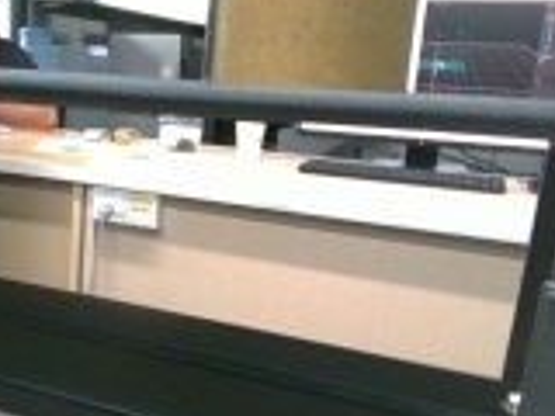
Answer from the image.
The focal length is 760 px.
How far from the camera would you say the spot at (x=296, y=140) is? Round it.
7 ft
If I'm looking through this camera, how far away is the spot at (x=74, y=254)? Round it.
6 ft
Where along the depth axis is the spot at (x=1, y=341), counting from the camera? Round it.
1 ft
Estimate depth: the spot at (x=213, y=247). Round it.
5 ft
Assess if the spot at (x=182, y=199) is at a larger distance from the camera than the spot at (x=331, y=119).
Yes
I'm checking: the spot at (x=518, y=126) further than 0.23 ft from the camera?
Yes
